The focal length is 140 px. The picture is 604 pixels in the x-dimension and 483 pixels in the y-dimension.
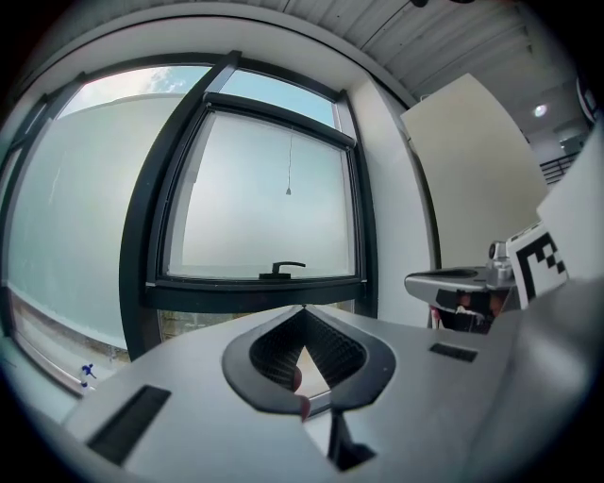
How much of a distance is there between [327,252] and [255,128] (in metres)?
0.712

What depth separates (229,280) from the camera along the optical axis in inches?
16.85

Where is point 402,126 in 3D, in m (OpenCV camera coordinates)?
(0.500, -0.573, 0.517)

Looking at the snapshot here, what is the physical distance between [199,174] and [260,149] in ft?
0.956

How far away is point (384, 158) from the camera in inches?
24.32

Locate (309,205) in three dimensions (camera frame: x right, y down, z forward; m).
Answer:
(0.027, -0.164, 0.649)

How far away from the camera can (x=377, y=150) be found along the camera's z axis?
25.73 inches

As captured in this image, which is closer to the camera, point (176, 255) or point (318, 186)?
point (176, 255)

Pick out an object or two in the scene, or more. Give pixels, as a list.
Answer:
- cord [289, 159]

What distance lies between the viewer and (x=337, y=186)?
0.751m

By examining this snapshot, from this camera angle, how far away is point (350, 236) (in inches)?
27.78

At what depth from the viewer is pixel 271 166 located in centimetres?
59.7

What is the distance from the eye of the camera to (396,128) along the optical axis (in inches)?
20.76

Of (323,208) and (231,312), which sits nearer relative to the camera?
(231,312)

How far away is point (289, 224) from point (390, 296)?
0.550 meters

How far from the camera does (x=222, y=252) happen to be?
466 mm

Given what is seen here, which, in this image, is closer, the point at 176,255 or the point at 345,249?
the point at 176,255

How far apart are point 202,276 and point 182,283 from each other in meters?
0.074
